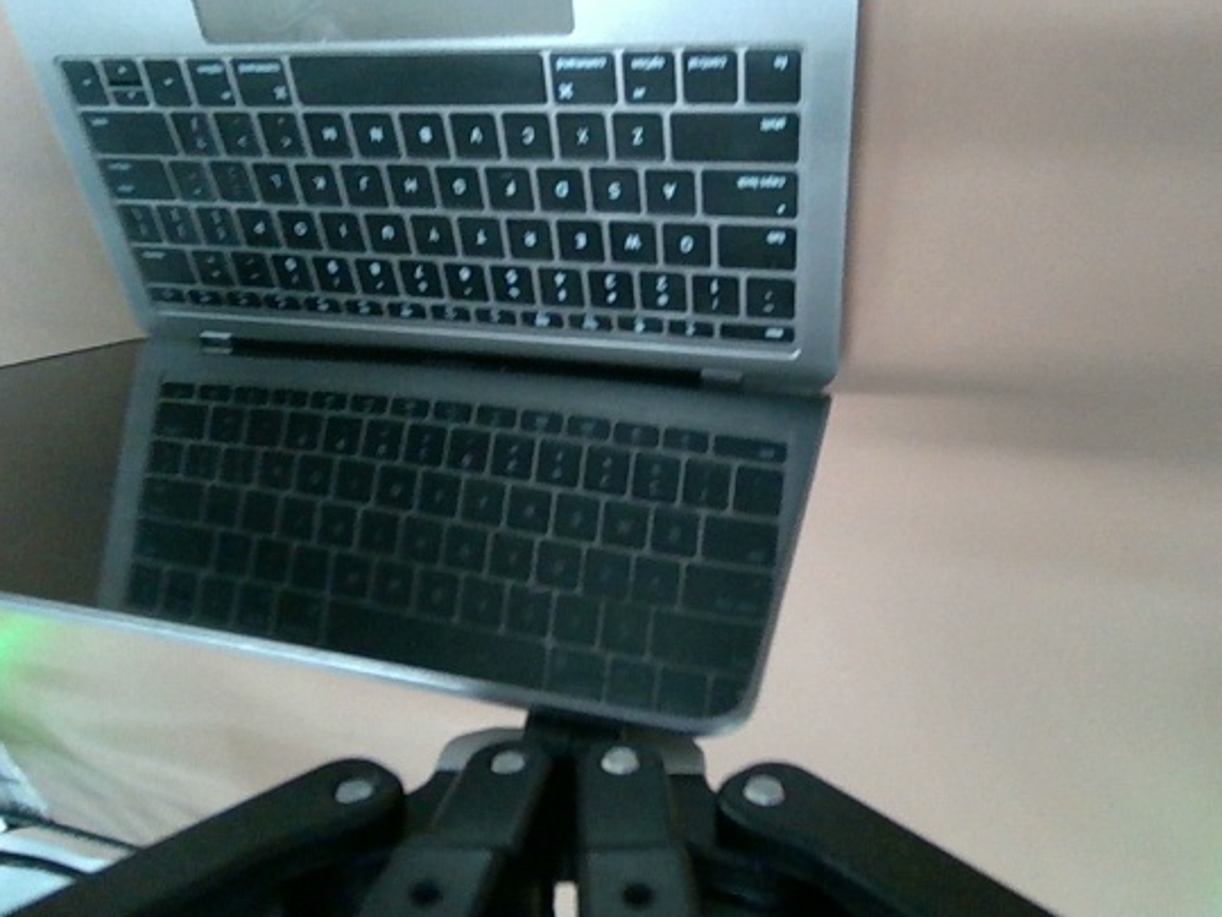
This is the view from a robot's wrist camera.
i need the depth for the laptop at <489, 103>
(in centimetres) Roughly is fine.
29 centimetres
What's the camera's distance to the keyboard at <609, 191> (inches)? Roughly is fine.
12 inches
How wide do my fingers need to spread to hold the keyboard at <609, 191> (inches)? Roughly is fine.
4 inches
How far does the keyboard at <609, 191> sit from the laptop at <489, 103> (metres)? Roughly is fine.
0.05 metres
